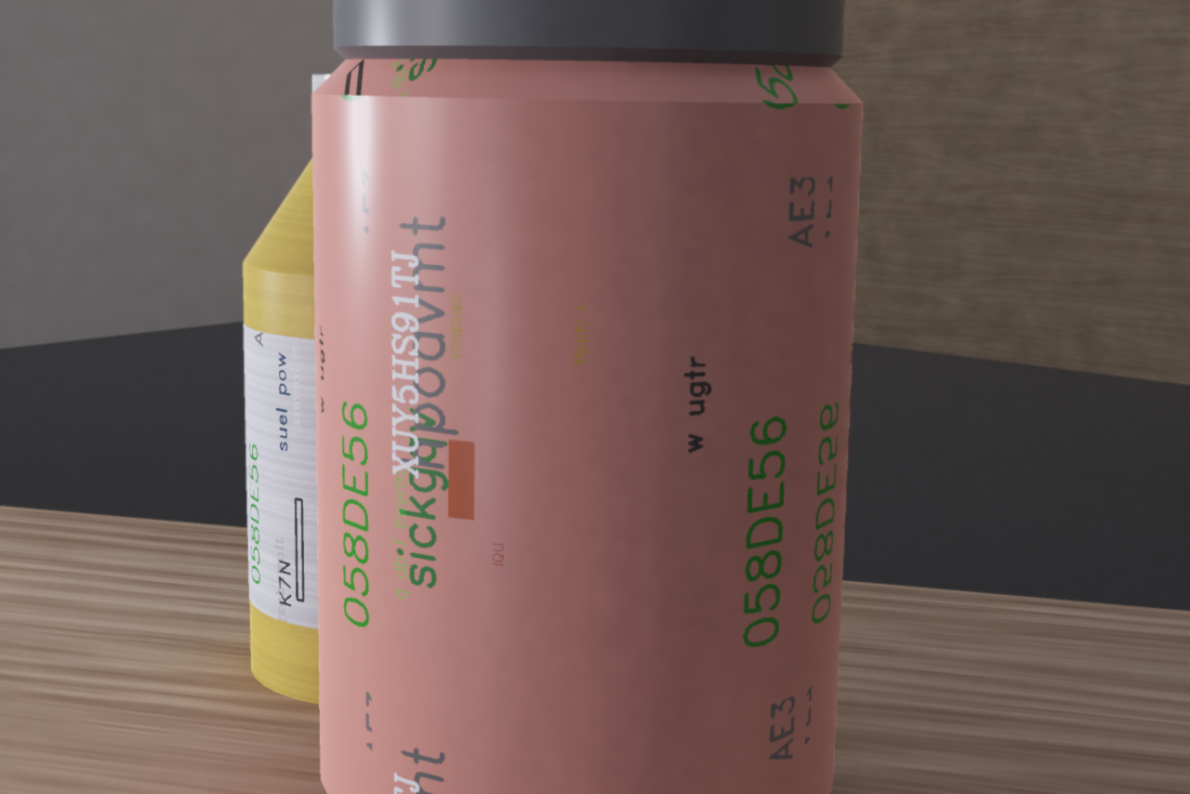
[request] Tell me if the point at column 319, row 65 is nearer to the camera than 250 centimetres.
[reply] no
[request] How far away from the viewer does the point at column 800, row 132 sit? [cm] Roughly is fine. Digits only.
[reply] 24
[request] distance from camera to the point at column 360, row 103? [cm] Roughly is fine. Digits only.
[reply] 24
[request] Given the point at column 777, row 386 and the point at column 1119, row 144, return the one farther from the camera.
[reply] point at column 1119, row 144
